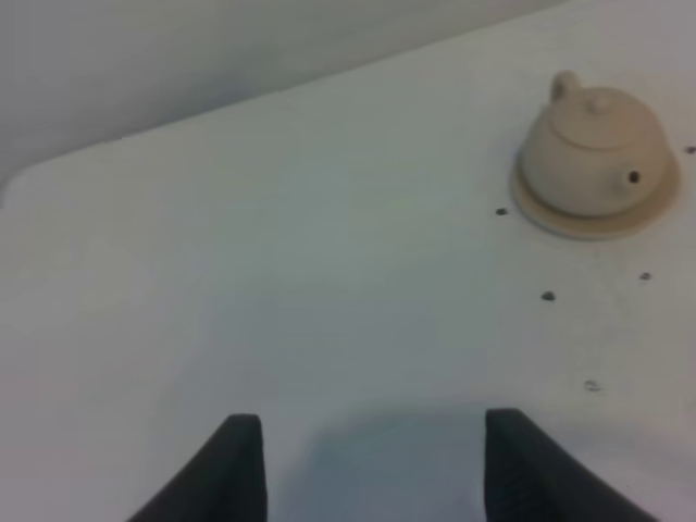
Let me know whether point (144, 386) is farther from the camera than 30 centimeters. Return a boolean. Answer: true
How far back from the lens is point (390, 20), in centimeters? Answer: 59.3 centimeters
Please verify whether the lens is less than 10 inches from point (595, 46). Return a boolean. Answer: false
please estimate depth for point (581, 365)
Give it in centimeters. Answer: 37.6 centimeters
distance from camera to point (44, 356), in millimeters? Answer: 461 millimeters
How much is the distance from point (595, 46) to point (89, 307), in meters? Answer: 0.452 meters
